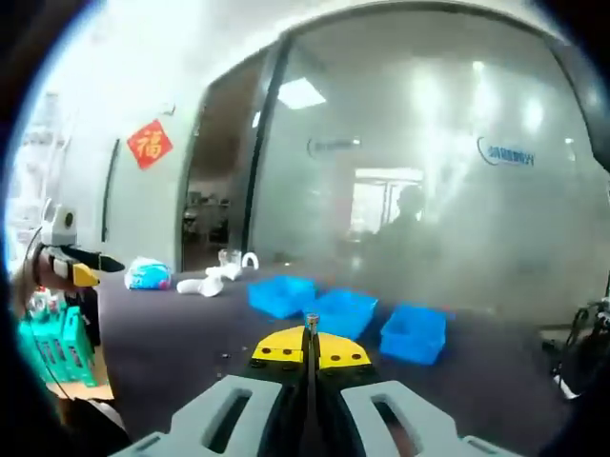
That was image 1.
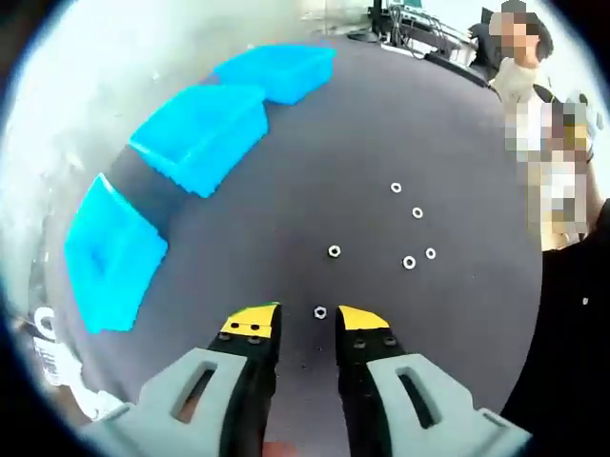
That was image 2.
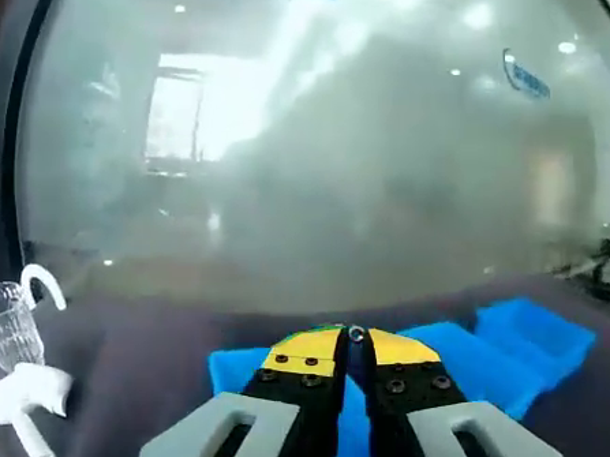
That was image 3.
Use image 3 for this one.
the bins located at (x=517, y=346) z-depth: 26.8 centimeters.
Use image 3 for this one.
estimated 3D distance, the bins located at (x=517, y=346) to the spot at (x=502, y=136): 45.4 centimeters.
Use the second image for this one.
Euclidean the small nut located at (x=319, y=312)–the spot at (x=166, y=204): 18.7 centimeters.
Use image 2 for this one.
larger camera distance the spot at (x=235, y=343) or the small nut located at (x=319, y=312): The small nut located at (x=319, y=312).
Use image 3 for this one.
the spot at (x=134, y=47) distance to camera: 30.8 centimeters.
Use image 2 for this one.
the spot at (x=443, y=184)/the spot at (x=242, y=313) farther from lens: The spot at (x=443, y=184).
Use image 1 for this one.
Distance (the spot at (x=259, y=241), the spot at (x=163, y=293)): 54.3 centimeters.
